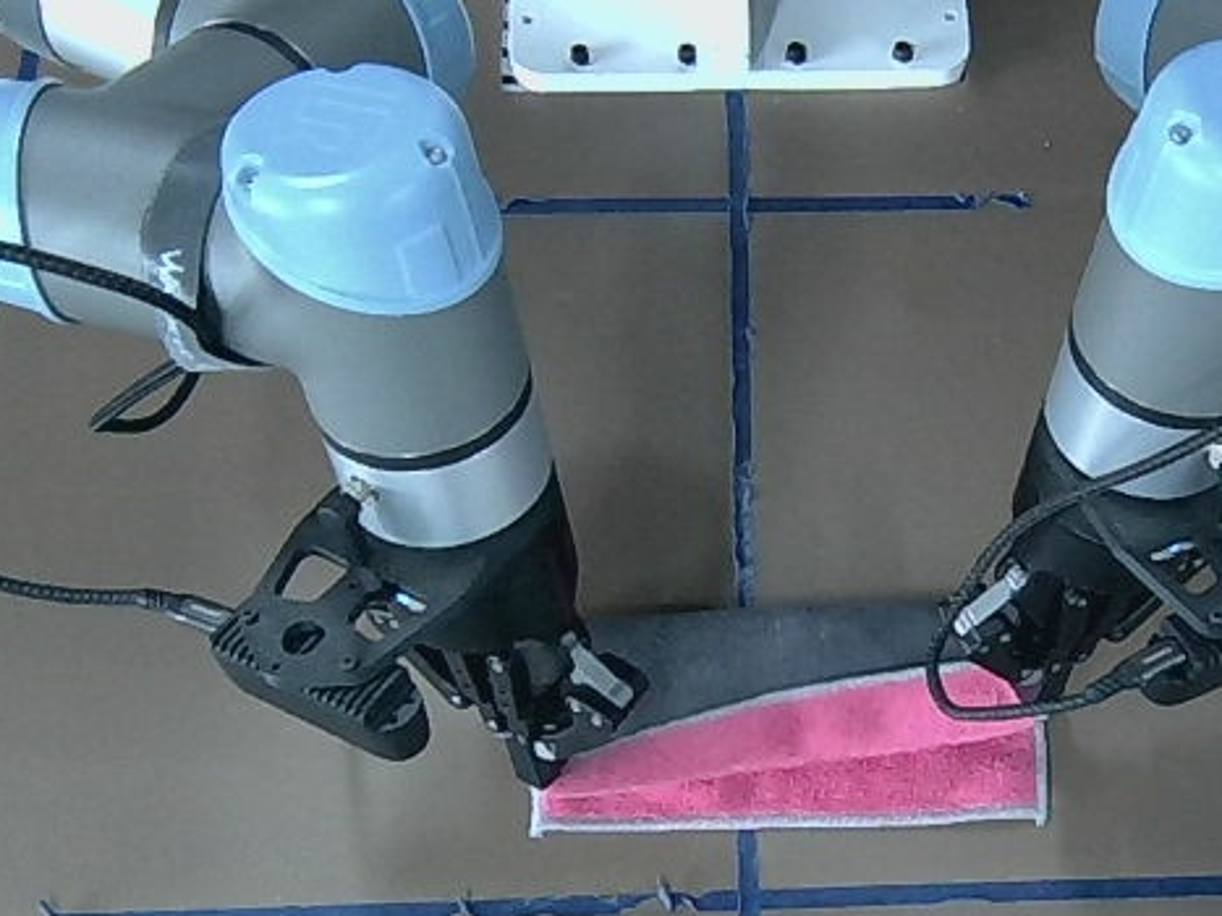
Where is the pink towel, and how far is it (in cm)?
(768, 718), 84.2 cm
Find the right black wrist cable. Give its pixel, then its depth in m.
(155, 404), 0.926 m
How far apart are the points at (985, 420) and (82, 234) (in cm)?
48.6
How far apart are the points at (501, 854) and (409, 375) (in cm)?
32.3
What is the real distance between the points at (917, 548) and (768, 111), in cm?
28.9
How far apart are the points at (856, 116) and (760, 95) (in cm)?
5.6
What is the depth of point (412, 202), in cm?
53.3
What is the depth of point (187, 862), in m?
0.829
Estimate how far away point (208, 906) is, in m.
0.818
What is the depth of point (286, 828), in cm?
84.3
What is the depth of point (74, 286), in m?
0.584
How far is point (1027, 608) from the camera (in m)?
0.739
